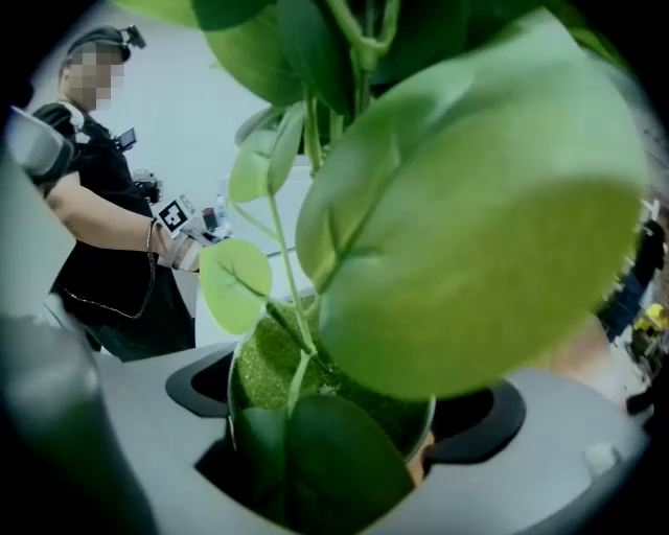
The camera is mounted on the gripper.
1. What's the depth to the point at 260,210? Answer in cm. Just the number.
41.4
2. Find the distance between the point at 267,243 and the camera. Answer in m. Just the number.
0.464
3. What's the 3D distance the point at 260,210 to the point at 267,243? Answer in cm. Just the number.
10.3
